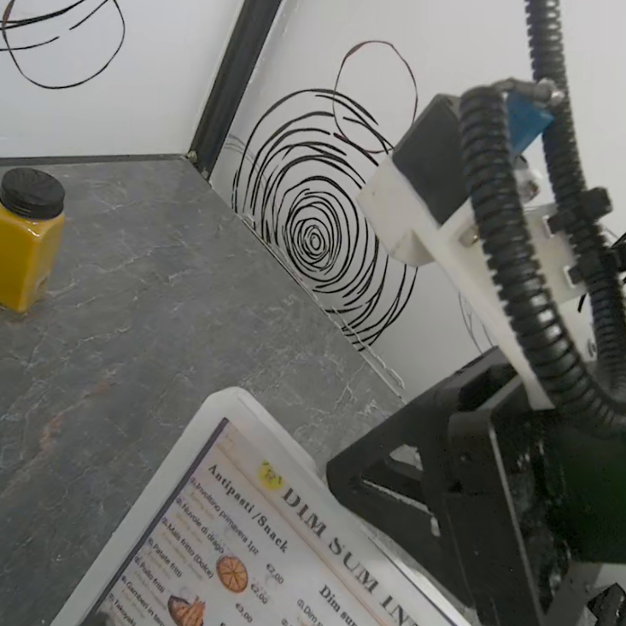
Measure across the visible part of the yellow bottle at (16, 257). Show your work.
True size ~ 11.0 cm
Edges: (6, 305), (37, 170)
Size in the image = sqrt((37 - 6)**2 + (305 - 170)**2) = 139 px
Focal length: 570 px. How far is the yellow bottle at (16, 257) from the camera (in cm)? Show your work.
Depth = focal length * true size / size in the image = 570 * 11.0 / 139 = 45.1 cm
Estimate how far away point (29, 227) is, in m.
0.427
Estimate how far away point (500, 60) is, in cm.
58.2
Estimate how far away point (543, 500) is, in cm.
16.0
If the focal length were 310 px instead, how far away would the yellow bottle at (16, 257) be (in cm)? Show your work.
Depth = focal length * true size / size in the image = 310 * 11.0 / 139 = 24.5 cm
